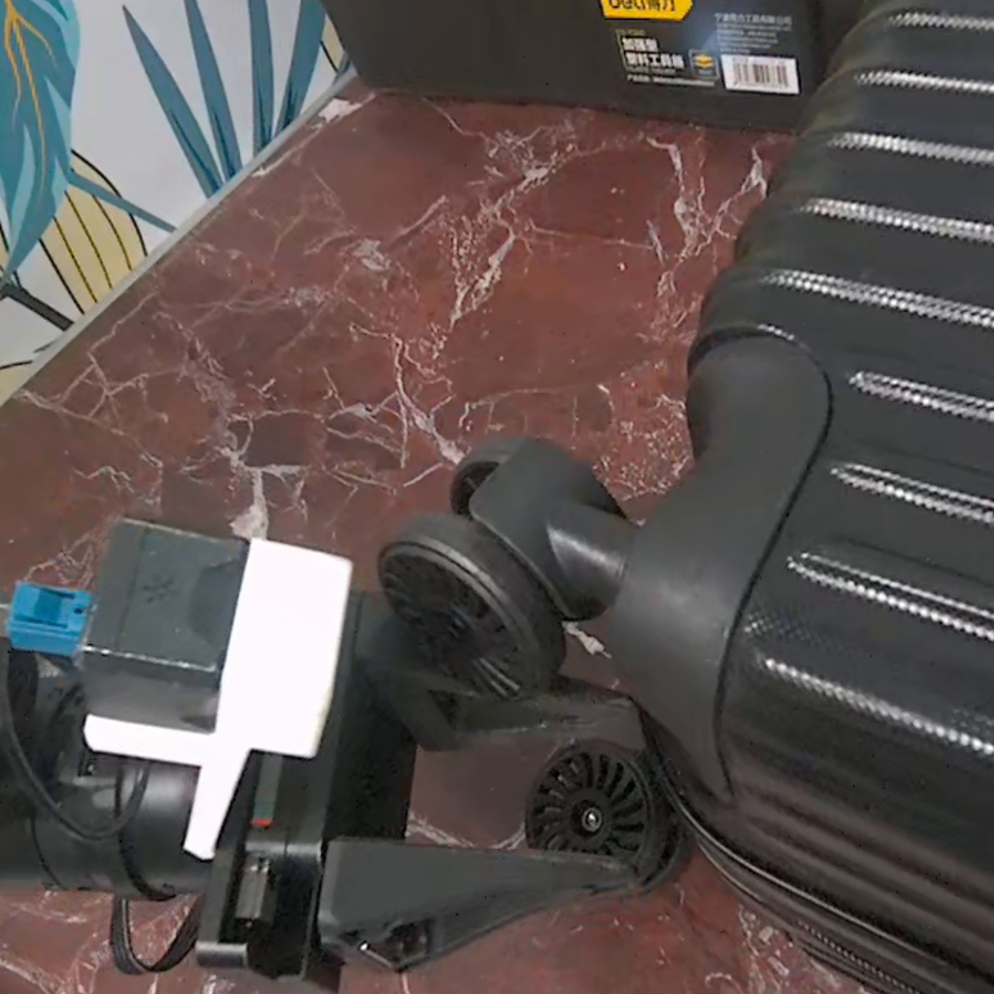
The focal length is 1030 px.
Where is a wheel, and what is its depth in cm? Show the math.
Location: (471, 607)
Edges: (396, 537), (545, 686)
Apparent size = √((545 − 396)² + (686 − 537)²) = 211 px
Real size ≈ 4.9 cm
Depth = focal length × real size / apparent size = 1030 × 4.9 / 211 = 23.9 cm
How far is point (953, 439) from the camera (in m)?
0.194
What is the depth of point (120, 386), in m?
0.619
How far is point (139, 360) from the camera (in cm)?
62.5
